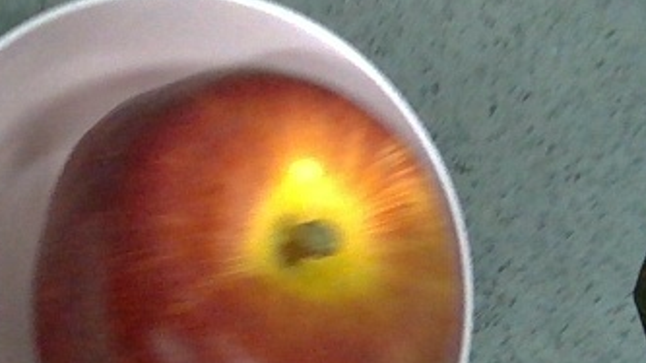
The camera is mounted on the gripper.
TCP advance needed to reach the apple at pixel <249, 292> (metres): 0.009
